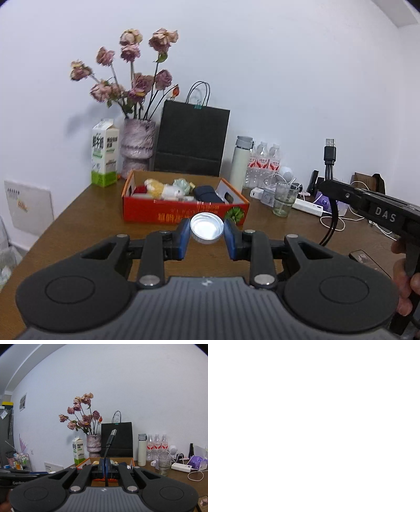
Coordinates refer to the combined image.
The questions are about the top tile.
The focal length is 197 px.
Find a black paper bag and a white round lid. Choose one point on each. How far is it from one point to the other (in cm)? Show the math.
Black paper bag: at (191, 137), depth ≈ 72.8 cm
White round lid: at (206, 226), depth ≈ 15.3 cm
Difference across the image ≈ 18.9 cm
Depth difference = 72.8 - 15.3 = 57.5 cm
Total distance = √(difference across the image² + depth difference²) = √(18.9² + 57.5²) = 60.5 cm
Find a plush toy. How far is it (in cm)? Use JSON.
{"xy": [163, 190], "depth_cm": 57.6}
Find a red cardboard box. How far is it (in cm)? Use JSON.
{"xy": [183, 212], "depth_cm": 47.4}
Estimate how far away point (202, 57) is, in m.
0.740
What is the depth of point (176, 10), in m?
0.650
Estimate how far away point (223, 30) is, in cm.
71.1
